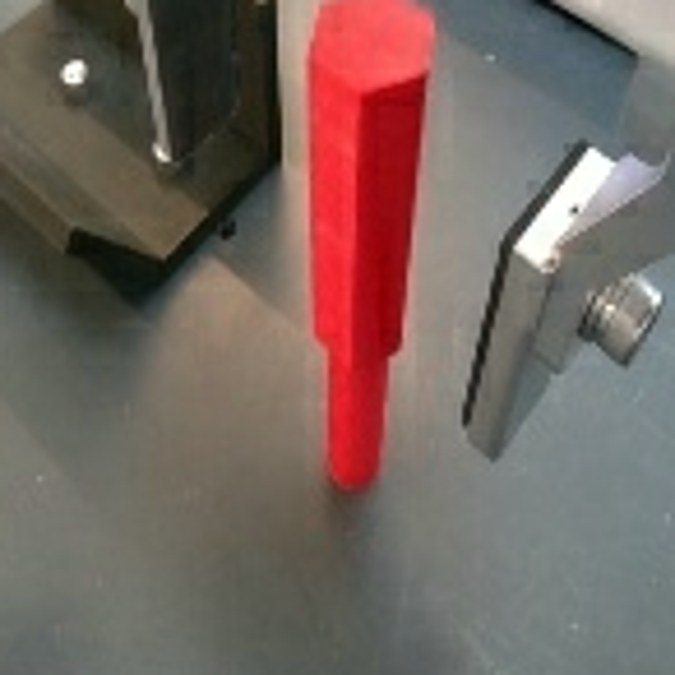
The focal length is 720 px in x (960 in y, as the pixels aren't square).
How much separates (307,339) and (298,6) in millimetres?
133

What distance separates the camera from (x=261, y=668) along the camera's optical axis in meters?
0.17

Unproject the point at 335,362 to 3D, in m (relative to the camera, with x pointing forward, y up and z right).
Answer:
(0.164, -0.005, -0.001)

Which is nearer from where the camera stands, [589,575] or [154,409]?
[589,575]

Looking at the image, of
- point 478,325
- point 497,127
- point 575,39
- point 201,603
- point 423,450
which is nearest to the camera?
point 201,603

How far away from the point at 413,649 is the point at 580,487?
58 millimetres

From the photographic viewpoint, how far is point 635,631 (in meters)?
0.18

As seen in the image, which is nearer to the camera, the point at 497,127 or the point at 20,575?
the point at 20,575

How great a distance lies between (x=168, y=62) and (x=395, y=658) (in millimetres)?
116

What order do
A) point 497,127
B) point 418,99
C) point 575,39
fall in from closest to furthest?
1. point 418,99
2. point 497,127
3. point 575,39

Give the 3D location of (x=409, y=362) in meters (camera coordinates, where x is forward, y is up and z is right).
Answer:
(0.217, -0.006, 0.021)

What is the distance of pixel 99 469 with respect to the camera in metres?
0.20

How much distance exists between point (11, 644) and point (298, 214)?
134 mm

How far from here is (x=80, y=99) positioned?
0.869ft

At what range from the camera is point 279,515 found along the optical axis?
19.1cm

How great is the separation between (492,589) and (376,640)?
0.103 ft

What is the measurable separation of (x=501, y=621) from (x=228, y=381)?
0.09 metres

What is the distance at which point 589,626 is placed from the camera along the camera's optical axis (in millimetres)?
178

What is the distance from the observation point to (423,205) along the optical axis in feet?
0.81

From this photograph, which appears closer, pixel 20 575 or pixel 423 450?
pixel 20 575

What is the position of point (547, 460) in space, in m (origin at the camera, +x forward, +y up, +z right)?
(0.201, -0.026, 0.058)

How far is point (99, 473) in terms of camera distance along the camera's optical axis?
19.6 cm

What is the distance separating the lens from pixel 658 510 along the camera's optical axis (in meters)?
0.19
